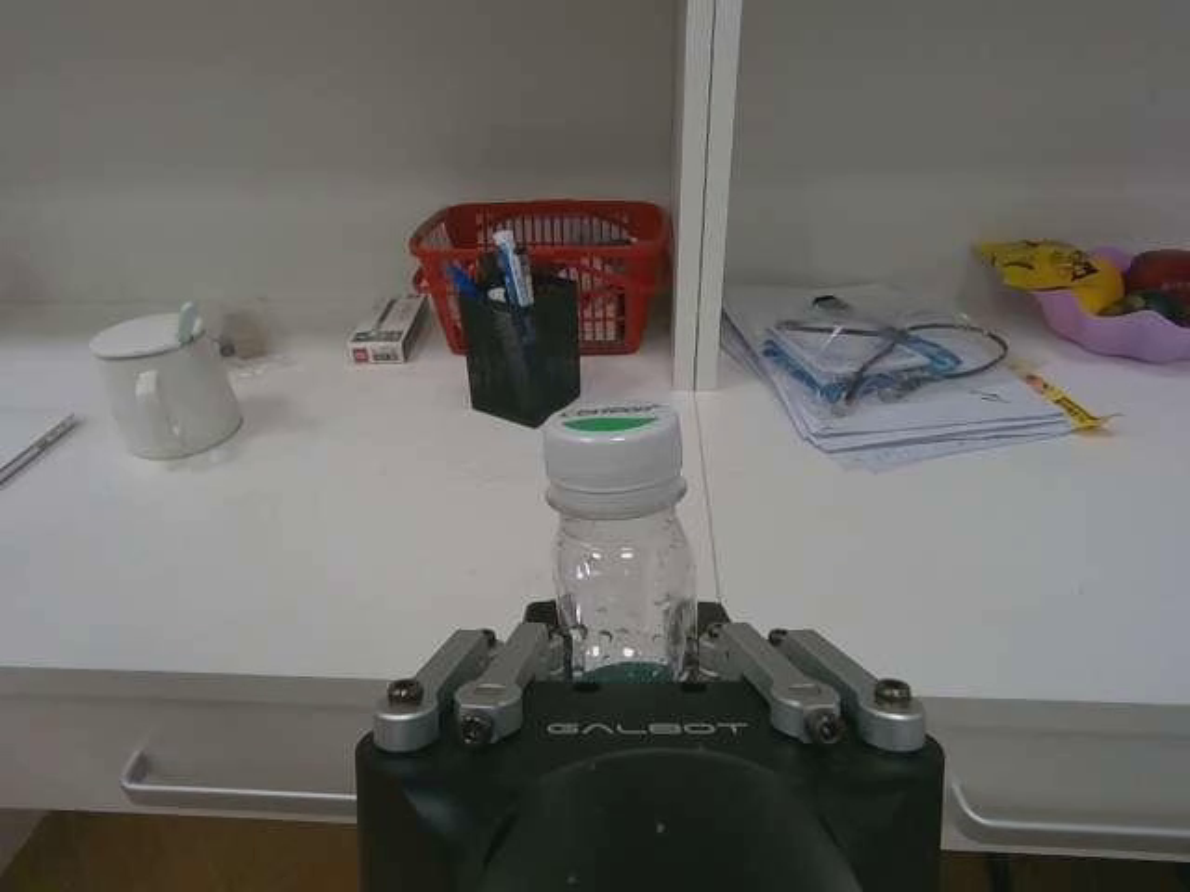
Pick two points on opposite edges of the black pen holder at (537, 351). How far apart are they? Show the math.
Physical size ~ 9.2 cm
Endpoints: (466, 353), (576, 351)
Size in the image = sqrt((576 - 466)**2 + (353 - 351)**2) = 110 px
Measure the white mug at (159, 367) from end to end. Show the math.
Physical size ~ 11.5 cm
Endpoints: (142, 319), (192, 455)
Size in the image = sqrt((192 - 142)**2 + (455 - 319)**2) = 145 px
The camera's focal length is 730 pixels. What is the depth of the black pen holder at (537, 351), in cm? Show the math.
Distance from the camera = focal length * physical size / size in the image = 730 * 9.2 / 110 = 61.1 cm
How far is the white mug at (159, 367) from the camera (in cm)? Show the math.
Distance from the camera = focal length * physical size / size in the image = 730 * 11.5 / 145 = 57.9 cm
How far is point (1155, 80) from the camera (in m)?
0.709
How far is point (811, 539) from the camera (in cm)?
48.1
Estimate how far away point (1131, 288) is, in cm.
73.0
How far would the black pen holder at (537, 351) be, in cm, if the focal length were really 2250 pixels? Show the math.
Distance from the camera = focal length * physical size / size in the image = 2250 * 9.2 / 110 = 188.2 cm
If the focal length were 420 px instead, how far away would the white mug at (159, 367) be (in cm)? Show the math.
Distance from the camera = focal length * physical size / size in the image = 420 * 11.5 / 145 = 33.3 cm
